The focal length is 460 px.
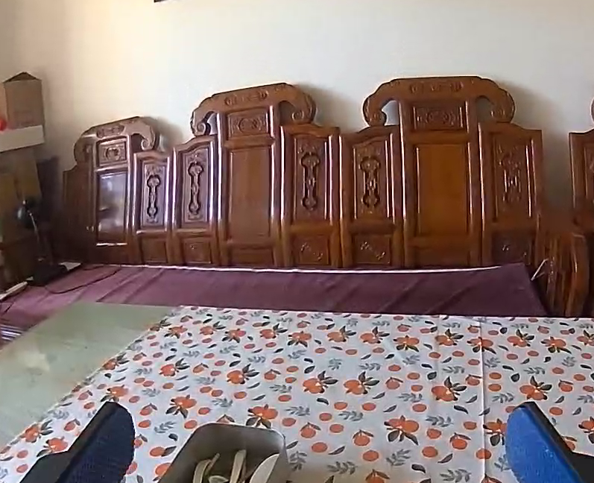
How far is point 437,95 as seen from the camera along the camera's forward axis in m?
1.468

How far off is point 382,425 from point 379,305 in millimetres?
667

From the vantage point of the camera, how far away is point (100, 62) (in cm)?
194.8

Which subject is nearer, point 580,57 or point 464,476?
point 464,476

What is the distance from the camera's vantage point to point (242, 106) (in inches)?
67.86

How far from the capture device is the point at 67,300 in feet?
5.052

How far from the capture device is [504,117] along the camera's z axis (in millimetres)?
1394

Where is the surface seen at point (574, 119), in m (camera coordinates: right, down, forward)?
(0.952, -0.445, 1.349)

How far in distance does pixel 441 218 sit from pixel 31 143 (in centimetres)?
192.5

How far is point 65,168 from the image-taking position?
2.155 meters

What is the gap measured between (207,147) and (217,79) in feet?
0.933

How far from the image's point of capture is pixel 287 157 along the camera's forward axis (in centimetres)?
168.4

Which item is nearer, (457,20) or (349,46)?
(457,20)

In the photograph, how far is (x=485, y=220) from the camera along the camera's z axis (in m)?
1.440

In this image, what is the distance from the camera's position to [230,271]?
1.676 m

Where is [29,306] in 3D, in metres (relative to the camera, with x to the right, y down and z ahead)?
(-1.017, 0.225, 1.516)

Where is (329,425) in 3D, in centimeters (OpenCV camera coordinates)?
(4.5, 25.6, 60.6)

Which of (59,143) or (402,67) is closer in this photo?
(402,67)

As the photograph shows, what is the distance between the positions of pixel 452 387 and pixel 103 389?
1.971 ft

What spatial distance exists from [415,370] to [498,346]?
0.172 metres

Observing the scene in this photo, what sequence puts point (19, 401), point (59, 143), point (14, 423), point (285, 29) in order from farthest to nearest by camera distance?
1. point (59, 143)
2. point (285, 29)
3. point (19, 401)
4. point (14, 423)

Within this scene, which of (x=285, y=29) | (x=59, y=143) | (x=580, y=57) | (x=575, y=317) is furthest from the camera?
(x=59, y=143)

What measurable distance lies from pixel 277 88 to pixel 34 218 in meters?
1.228
